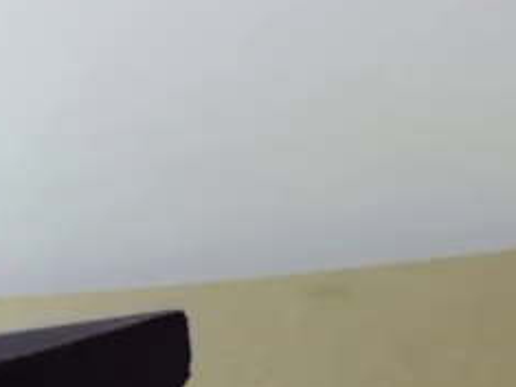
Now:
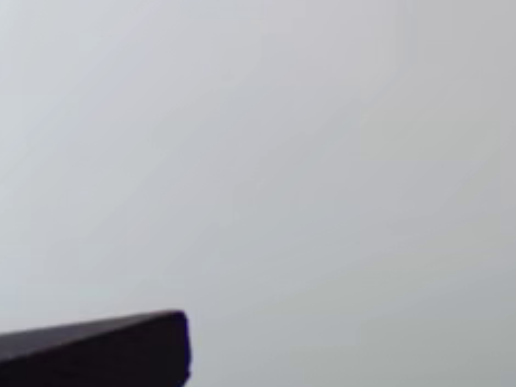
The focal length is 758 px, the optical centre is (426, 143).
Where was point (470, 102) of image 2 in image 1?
out of view
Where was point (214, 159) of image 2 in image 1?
out of view
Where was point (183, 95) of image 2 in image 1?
out of view
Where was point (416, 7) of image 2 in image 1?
out of view
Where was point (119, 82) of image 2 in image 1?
out of view
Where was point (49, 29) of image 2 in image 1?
out of view
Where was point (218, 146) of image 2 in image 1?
out of view
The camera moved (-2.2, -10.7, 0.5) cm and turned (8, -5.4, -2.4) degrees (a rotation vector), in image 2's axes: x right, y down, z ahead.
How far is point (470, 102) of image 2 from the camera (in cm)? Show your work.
In image 1: out of view, so can't triangulate
Depth ≈ 54.8 cm
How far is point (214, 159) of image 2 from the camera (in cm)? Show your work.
In image 1: out of view, so can't triangulate
Depth ≈ 56.4 cm
